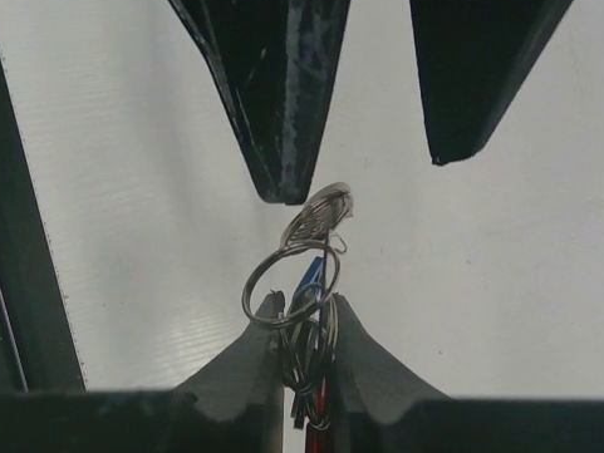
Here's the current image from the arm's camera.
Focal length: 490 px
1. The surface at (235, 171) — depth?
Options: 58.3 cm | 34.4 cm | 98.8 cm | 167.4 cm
34.4 cm
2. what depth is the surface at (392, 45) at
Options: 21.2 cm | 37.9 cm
37.9 cm
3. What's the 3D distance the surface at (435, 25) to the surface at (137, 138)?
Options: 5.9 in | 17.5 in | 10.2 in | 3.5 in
10.2 in
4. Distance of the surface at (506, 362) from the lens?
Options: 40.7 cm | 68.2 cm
40.7 cm
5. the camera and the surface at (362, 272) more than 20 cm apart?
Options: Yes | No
Yes
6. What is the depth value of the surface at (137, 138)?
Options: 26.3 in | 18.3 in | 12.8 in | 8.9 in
12.8 in
